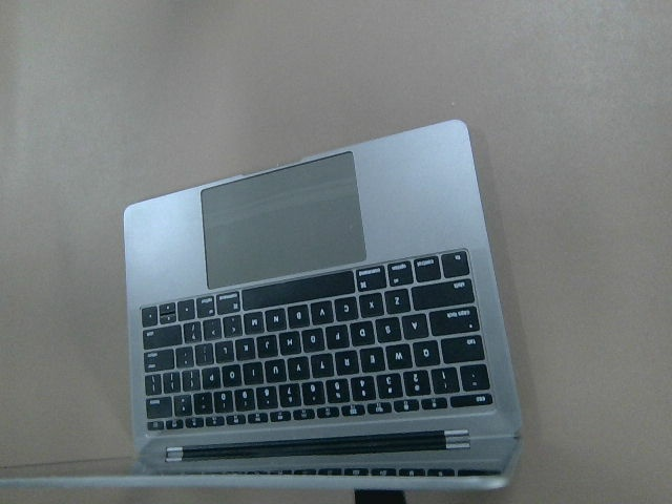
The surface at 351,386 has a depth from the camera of 13.5 inches.
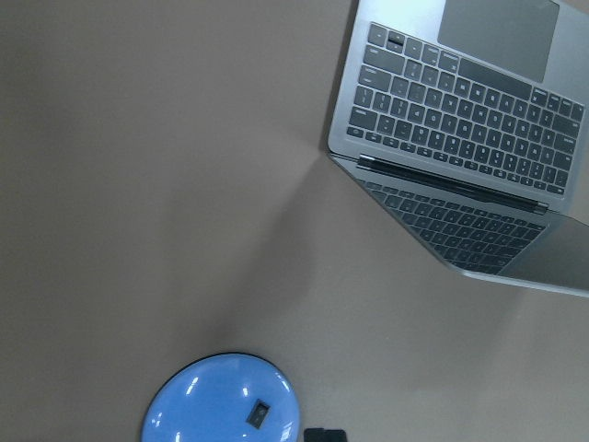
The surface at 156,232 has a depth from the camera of 13.9 inches.
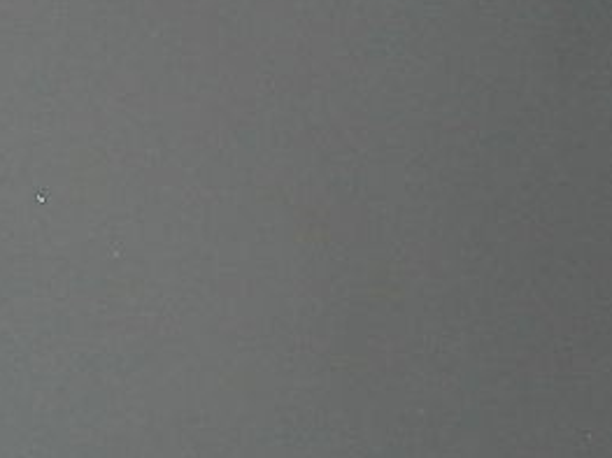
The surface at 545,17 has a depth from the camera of 16.8 inches.
